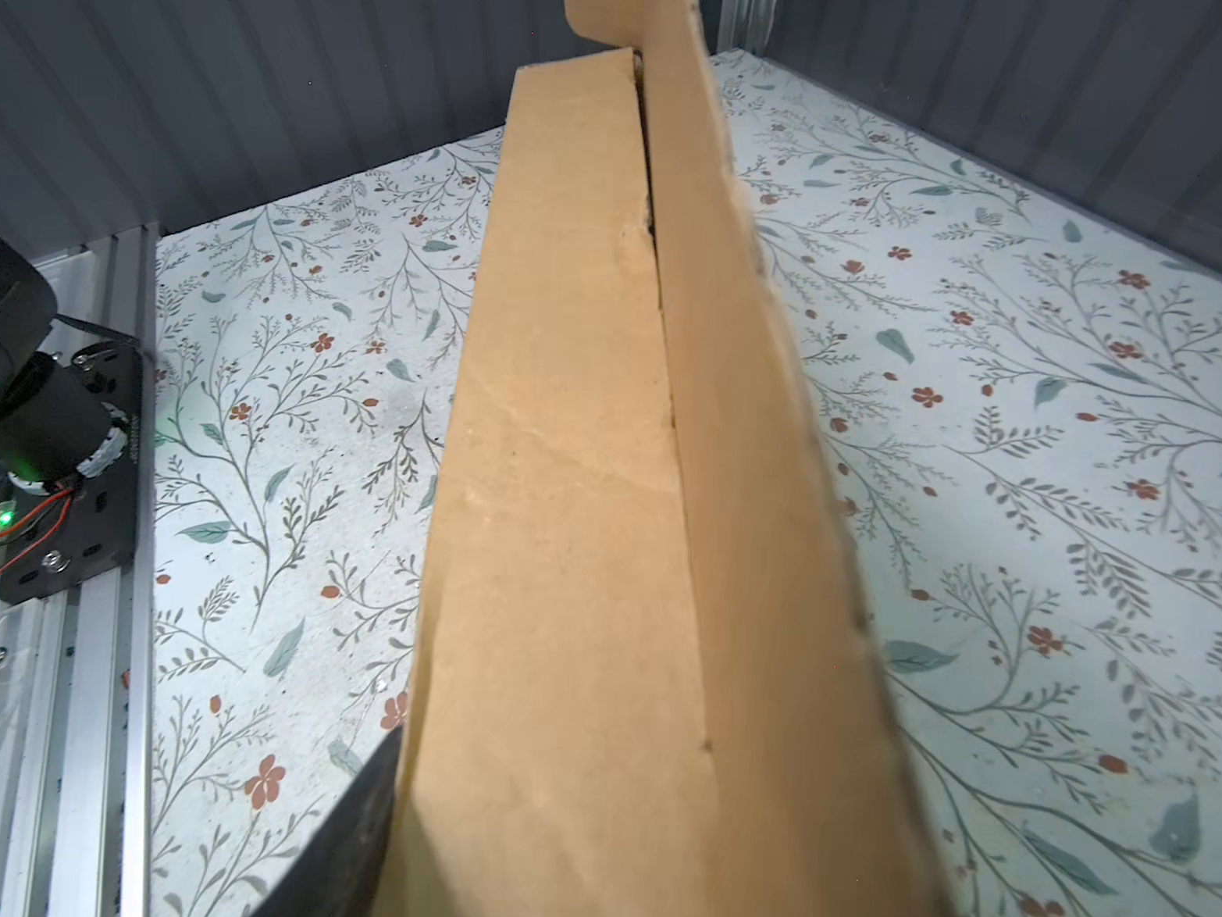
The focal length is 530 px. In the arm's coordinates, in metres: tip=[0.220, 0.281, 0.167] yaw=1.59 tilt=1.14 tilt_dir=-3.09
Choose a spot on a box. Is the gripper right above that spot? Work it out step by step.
Box: pixel (604, 486)
Going straight down, the gripper lands at: (548, 756)
Error right in the image ≈ 0.013 m
Error up in the image ≈ 0.040 m
Image right, in the arm's axes = (cos(yaw), sin(yaw)) = (cos(1.59), sin(1.59)) = (-0.019, 1.000)
Image up, in the arm's axes = (-sin(yaw), cos(yaw)) = (-1.000, -0.019)
Move = error right × image right + error up × image up = 0.013 × (-0.019, 1.000) + 0.040 × (-1.000, -0.019) = (-0.040, 0.012) m
Goal = tip + move = (0.220, 0.281) + (-0.040, 0.012) = (0.180, 0.293) m
Length of the move = √((-0.040)² + 0.012²) = 0.042 m
Lined up (within 0.02 m)? 0.042 ≥ 0.02, so no
